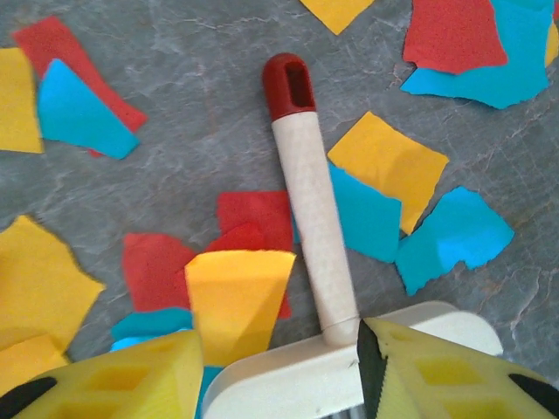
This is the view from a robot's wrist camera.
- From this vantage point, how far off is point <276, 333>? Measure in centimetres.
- around 18.2 centimetres
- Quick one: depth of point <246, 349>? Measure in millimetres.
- around 178 millimetres
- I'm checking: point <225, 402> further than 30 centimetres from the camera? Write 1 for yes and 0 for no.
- 0
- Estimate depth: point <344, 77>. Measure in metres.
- around 0.189 metres
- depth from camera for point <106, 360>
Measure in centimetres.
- around 6.8 centimetres
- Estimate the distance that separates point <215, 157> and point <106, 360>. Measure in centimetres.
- around 12.4 centimetres
